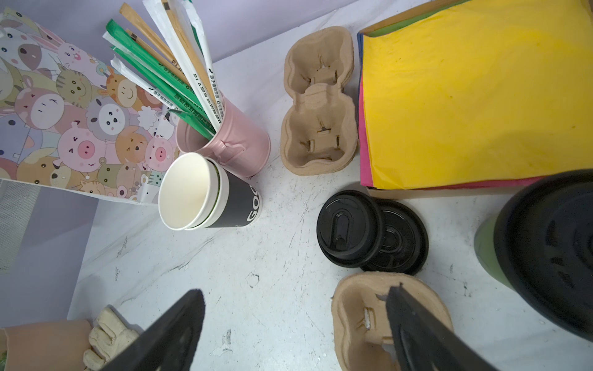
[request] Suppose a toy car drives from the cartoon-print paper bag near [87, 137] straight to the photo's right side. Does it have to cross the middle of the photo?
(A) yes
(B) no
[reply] (A) yes
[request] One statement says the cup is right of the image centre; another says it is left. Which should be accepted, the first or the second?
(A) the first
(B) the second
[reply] (B) the second
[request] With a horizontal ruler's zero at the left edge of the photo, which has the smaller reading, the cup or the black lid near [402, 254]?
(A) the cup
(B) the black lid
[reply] (A) the cup
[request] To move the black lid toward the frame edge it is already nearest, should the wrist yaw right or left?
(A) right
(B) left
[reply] (B) left
